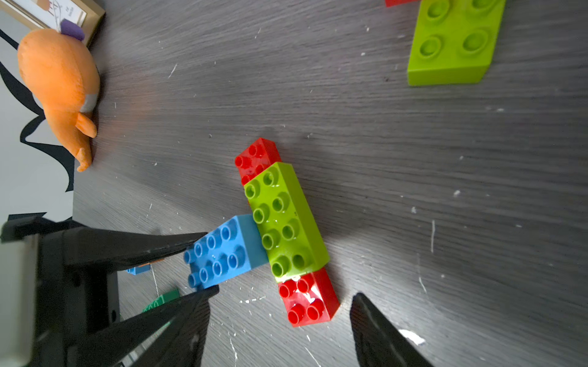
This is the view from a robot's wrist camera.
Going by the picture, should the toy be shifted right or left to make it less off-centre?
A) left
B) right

A) left

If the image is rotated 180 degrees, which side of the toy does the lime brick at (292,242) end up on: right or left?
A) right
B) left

A) right

